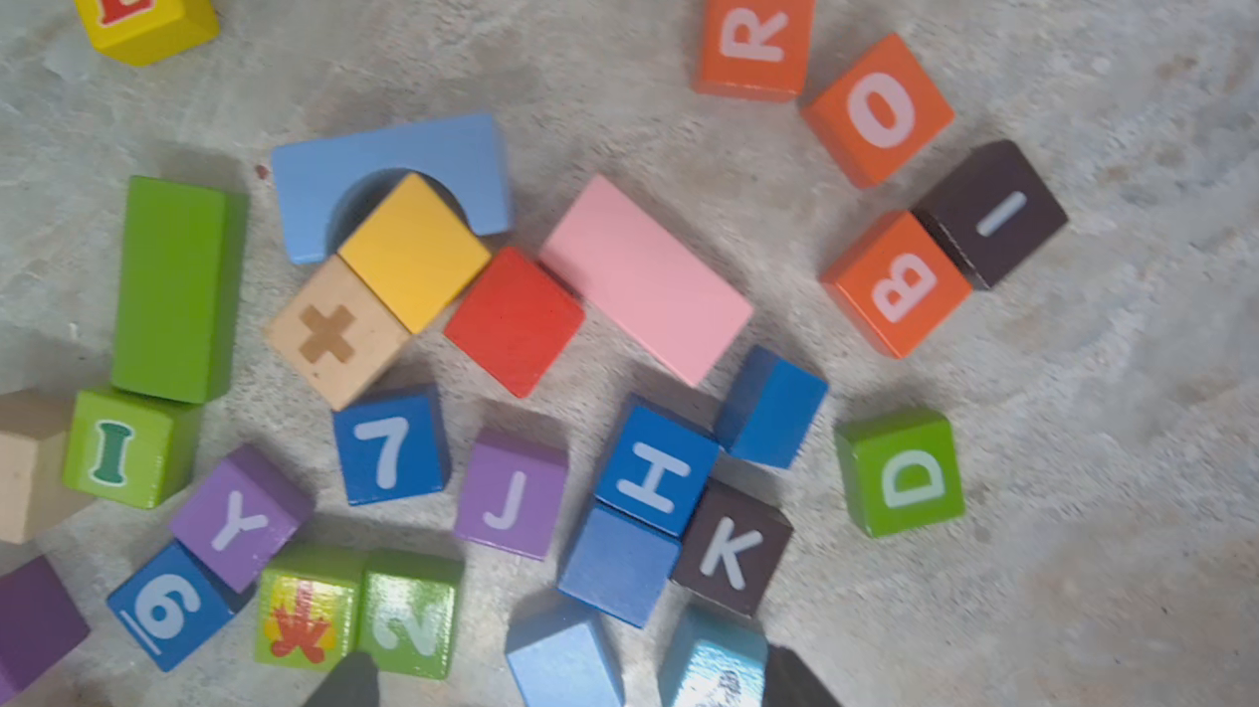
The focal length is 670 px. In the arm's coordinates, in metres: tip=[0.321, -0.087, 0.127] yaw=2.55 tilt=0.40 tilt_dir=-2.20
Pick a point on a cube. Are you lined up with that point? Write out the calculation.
Cube: pixel (711, 684)
Where the gripper would land: (571, 435)
Gap right in the picture ≈ 0.041 m
Gap up in the picture ≈ -0.065 m
Picture right, in the arm's axes = (cos(yaw), sin(yaw)) = (cos(2.55), sin(2.55)) = (-0.830, 0.558)
Picture up, in the arm's axes = (-sin(yaw), cos(yaw)) = (-0.558, -0.830)
Move = gap right · picture right + gap up · picture up = 0.041 · (-0.830, 0.558) + (-0.065) · (-0.558, -0.830) = (0.002, 0.077) m
New position = tip + move = (0.321, -0.087) + (0.002, 0.077) = (0.323, -0.010) m
Length of the move = √(0.002² + 0.077²) = 0.077 m
Lined up (within 0.02 m)? 0.077 ≥ 0.02, so no
